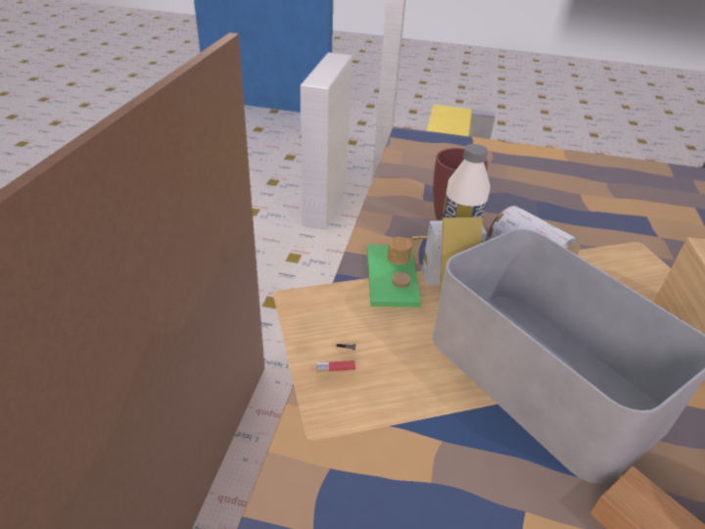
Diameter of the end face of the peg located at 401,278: 2.5 centimetres
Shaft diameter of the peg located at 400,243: 3.3 centimetres
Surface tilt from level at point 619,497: 0 degrees
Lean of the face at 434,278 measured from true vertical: 0 degrees
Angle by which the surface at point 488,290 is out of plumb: 0 degrees
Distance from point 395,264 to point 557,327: 23.3 centimetres
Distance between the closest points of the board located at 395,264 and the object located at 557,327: 3.9 centimetres
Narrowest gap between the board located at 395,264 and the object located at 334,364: 10.5 centimetres
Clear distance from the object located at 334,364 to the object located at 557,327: 10.7 centimetres
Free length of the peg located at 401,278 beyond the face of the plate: 0.7 centimetres
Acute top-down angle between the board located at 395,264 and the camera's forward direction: 3 degrees
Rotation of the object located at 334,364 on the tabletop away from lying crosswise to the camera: 7 degrees
